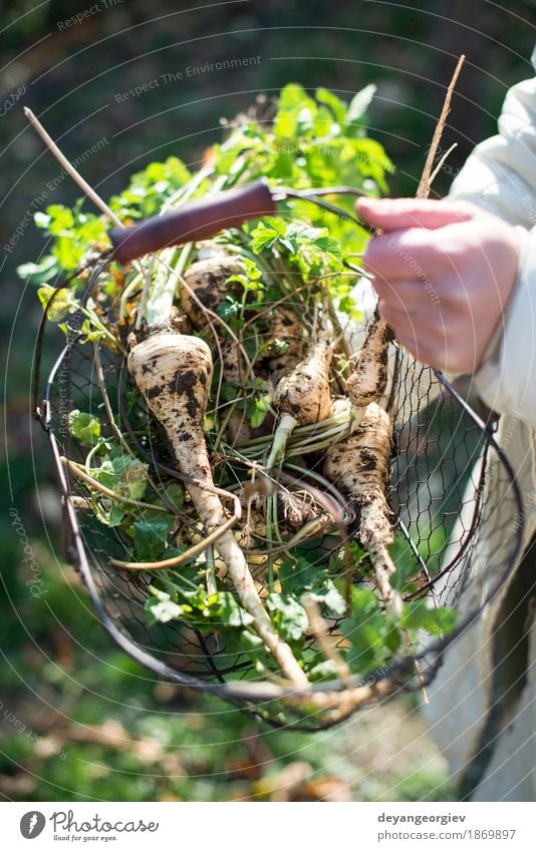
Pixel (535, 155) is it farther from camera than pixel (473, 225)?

Yes

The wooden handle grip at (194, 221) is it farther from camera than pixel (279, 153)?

No

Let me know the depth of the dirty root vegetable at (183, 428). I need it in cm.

77.2 cm

